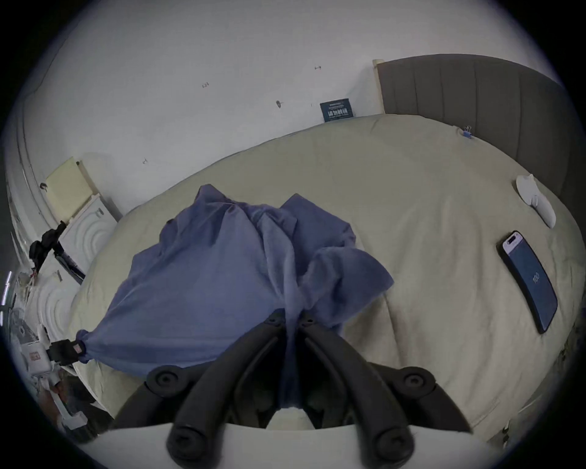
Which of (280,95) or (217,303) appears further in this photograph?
(280,95)

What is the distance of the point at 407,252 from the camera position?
170 mm

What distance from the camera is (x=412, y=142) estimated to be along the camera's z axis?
13.40 inches

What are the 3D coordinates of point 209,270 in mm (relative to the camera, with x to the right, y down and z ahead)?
(-112, 47, 212)

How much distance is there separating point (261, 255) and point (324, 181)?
0.215 m

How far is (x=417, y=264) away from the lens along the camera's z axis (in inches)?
6.14

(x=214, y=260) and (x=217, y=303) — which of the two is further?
(x=214, y=260)

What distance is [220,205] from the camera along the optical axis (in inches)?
10.41

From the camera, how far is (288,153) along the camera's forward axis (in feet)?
1.765

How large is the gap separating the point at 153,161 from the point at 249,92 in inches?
30.86

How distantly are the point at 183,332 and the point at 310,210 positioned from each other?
0.220m

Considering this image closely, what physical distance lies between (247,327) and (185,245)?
0.605ft

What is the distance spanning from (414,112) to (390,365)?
33.89 inches

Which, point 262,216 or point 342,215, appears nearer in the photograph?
point 262,216

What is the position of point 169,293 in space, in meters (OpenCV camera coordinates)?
(-0.184, 0.087, 0.207)

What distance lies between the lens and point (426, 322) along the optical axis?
0.114m

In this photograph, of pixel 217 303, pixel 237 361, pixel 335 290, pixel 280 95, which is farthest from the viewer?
pixel 280 95

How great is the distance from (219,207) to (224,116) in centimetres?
85.7

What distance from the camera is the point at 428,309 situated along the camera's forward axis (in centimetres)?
12.1

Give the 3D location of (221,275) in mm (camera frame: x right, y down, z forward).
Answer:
(-88, 50, 198)

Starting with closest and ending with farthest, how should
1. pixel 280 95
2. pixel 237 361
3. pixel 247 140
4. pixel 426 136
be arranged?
pixel 237 361 → pixel 426 136 → pixel 280 95 → pixel 247 140

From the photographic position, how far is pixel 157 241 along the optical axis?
0.379 metres

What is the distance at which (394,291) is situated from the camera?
147 millimetres
